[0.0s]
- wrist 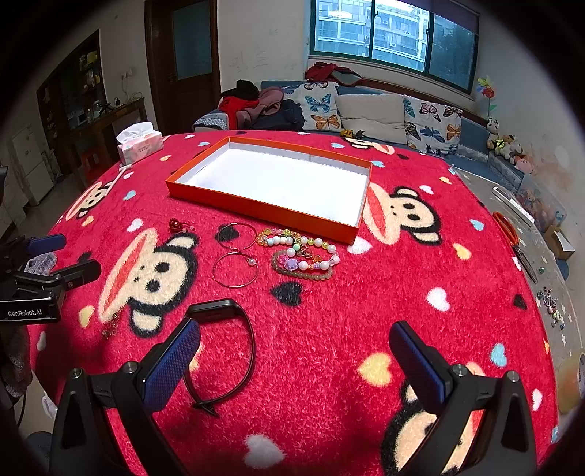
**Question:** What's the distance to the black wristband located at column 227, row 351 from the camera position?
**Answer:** 175 mm

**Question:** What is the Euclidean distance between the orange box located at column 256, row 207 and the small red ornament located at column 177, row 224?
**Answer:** 109 mm

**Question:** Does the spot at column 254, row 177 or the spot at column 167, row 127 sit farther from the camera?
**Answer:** the spot at column 167, row 127

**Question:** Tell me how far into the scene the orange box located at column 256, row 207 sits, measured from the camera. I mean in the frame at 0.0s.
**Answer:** 278 mm

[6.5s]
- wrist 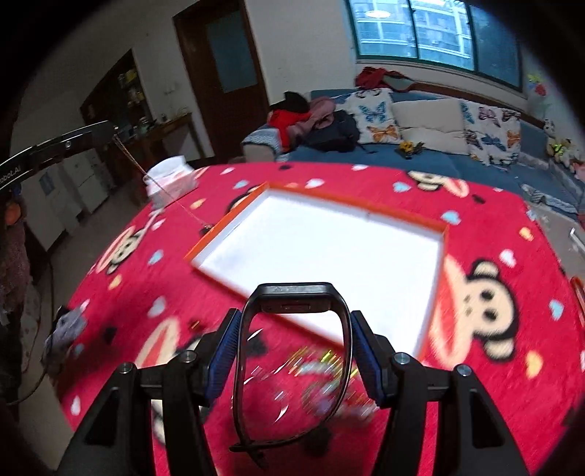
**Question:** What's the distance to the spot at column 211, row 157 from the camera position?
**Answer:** 2474 mm

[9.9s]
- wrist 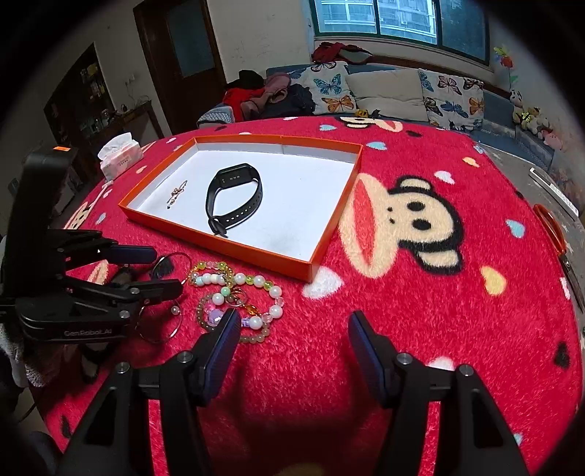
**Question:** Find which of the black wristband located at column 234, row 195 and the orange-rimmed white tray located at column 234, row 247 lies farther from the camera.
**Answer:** the black wristband

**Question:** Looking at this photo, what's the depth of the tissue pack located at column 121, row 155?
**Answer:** 403 mm

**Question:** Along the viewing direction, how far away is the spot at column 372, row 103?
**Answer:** 1292 mm

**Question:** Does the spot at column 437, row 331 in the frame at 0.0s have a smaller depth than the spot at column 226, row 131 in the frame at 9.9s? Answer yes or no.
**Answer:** yes

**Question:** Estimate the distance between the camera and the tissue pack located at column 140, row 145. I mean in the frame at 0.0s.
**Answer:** 436 mm

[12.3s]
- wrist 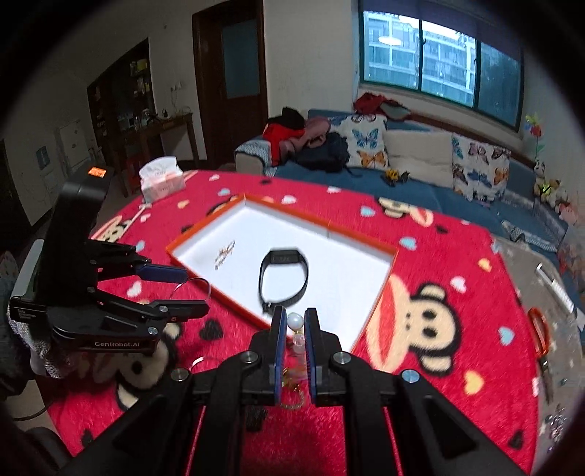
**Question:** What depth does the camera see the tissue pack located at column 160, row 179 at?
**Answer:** 490 mm

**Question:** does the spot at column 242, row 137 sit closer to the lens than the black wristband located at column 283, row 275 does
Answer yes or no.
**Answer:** no

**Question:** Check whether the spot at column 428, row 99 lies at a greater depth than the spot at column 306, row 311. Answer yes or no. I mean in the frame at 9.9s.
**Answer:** yes

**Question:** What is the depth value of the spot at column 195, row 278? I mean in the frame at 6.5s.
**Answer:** 289 mm

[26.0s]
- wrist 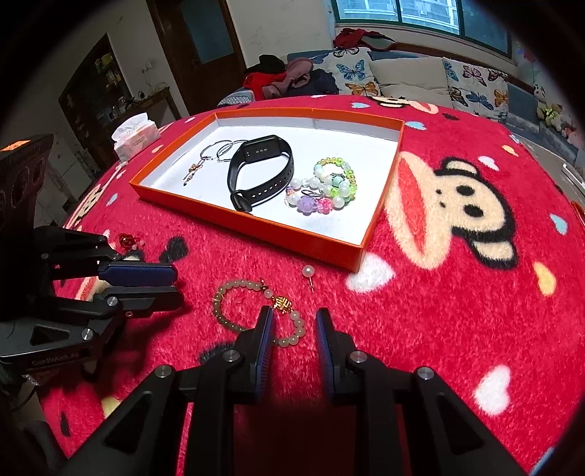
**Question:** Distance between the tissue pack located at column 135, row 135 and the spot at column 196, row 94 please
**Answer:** 2325 mm

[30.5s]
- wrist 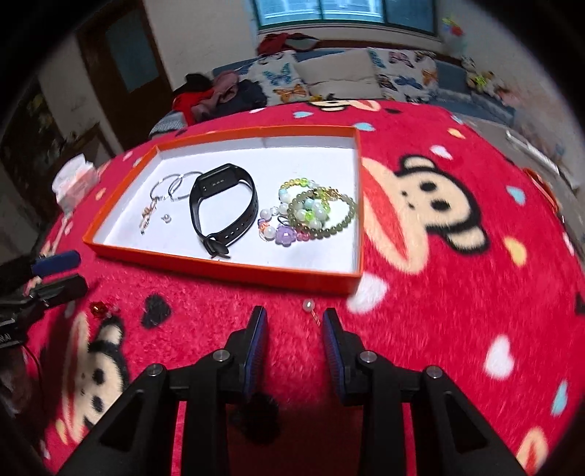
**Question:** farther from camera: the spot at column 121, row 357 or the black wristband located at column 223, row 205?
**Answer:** the black wristband located at column 223, row 205

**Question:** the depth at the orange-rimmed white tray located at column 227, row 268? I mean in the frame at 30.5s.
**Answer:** 144 mm

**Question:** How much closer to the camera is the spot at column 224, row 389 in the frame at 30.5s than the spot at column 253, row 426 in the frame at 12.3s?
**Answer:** 102 mm

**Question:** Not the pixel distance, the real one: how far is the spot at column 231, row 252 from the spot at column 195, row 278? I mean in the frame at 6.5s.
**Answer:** 65 mm

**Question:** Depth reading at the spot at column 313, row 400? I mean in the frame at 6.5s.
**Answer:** 166 mm

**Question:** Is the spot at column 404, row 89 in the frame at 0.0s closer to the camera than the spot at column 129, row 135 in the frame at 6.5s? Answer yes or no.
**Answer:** yes

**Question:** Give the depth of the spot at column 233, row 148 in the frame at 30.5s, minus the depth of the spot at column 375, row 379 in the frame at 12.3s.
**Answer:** 208 mm

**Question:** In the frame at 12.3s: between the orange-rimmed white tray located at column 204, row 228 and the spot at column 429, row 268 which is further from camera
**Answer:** the orange-rimmed white tray located at column 204, row 228

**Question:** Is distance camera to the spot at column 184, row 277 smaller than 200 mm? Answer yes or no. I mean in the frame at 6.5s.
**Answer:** no

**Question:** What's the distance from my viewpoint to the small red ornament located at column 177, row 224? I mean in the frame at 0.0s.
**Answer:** 270 mm

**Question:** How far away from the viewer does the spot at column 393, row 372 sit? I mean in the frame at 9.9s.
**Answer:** 73 mm

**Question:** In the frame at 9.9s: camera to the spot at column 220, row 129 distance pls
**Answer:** 456 mm

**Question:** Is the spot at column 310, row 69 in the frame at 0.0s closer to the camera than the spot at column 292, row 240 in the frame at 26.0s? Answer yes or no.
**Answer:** no

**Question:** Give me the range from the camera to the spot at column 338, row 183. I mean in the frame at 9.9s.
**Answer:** 253 mm

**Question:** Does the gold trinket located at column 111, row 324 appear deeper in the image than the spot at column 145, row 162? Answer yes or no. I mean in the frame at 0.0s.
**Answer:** no

